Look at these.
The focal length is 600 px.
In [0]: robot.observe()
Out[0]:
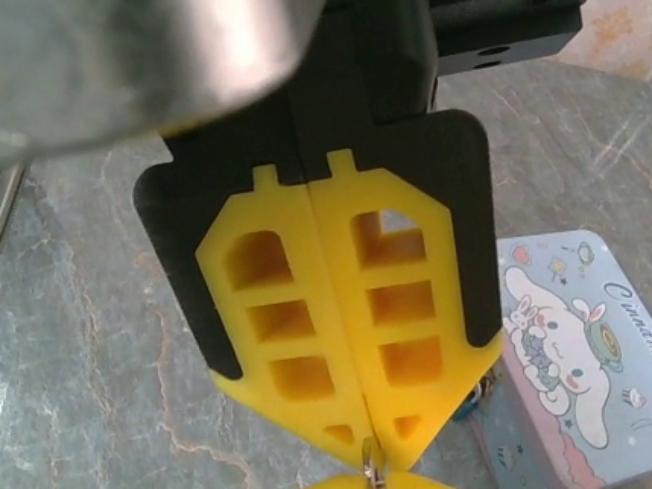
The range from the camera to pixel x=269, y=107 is 88 millimetres.
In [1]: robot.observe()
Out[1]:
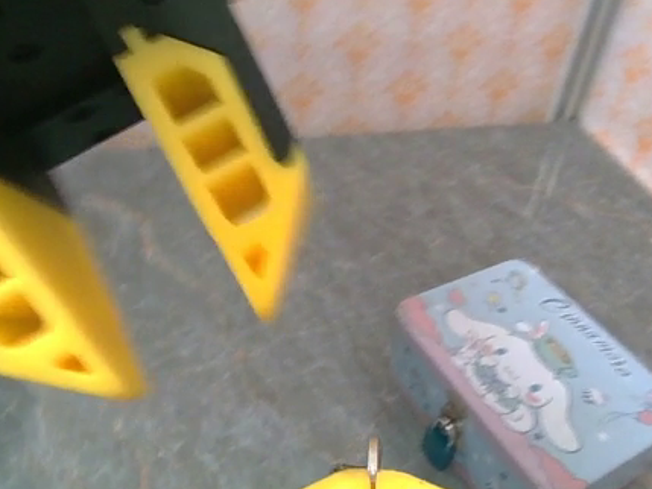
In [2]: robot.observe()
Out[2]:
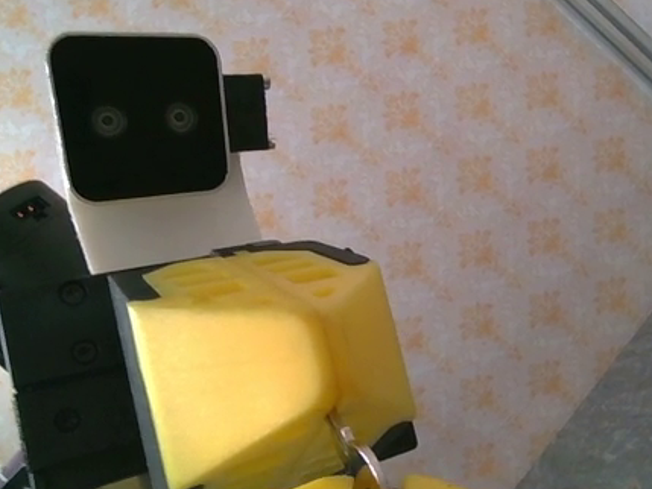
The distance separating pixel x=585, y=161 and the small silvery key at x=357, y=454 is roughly 769 millimetres.
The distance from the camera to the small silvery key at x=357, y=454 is 93 millimetres.
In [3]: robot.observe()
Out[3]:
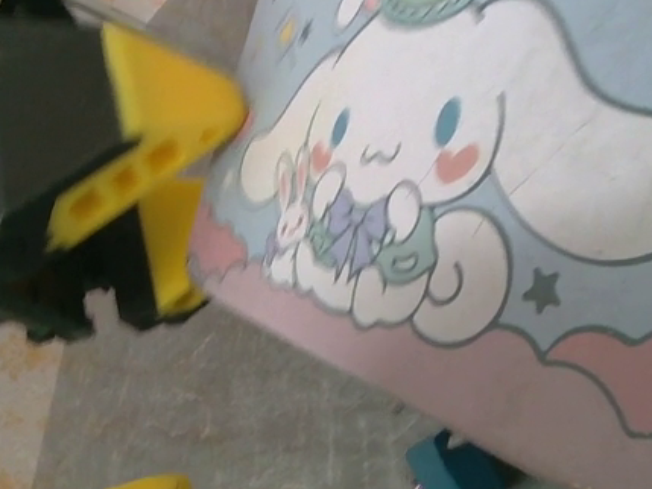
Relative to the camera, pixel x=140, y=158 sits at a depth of 161 millimetres.
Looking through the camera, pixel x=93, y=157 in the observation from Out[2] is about 162 millimetres away.
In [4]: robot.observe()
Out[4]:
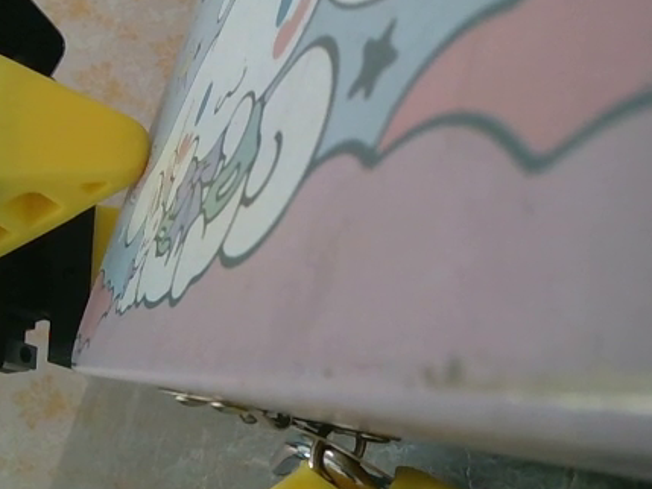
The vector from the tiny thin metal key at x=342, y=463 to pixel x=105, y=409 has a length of 467 millimetres.
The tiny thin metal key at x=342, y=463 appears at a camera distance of 88 millimetres.
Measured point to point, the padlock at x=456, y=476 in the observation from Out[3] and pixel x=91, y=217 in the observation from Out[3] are 118 millimetres apart.
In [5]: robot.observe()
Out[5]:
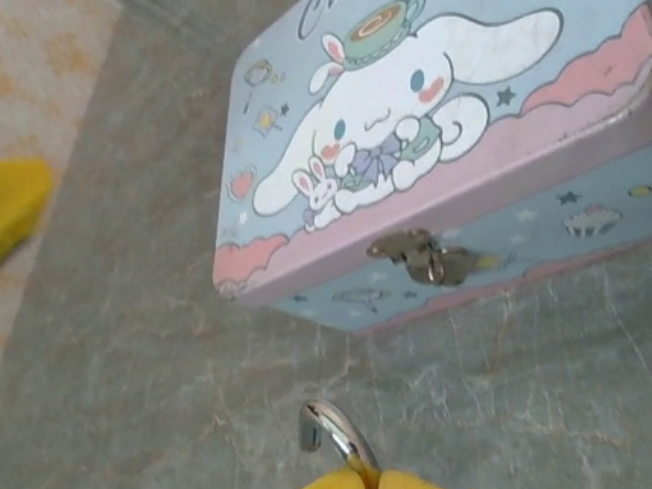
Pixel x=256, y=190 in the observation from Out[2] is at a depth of 752 millimetres.
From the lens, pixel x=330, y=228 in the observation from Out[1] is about 613 millimetres away.
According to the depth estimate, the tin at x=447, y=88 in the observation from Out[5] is 176 millimetres from the camera.
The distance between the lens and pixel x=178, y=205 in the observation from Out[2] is 172 millimetres.
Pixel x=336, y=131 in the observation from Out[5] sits 210 millimetres from the camera.
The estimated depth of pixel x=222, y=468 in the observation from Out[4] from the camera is 237 millimetres.
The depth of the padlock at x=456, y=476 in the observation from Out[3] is 143 millimetres.
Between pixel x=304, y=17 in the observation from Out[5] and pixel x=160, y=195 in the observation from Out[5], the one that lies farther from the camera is pixel x=160, y=195 in the observation from Out[5].
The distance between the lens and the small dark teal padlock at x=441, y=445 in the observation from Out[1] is 394 millimetres.
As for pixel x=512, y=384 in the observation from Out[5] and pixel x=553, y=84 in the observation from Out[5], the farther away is pixel x=512, y=384 in the observation from Out[5].
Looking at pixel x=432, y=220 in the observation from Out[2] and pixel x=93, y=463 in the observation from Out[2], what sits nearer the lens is pixel x=93, y=463 in the observation from Out[2].
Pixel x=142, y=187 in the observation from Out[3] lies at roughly 168 millimetres from the camera.
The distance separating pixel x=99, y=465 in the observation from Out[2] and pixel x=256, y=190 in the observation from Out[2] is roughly 612 millimetres.
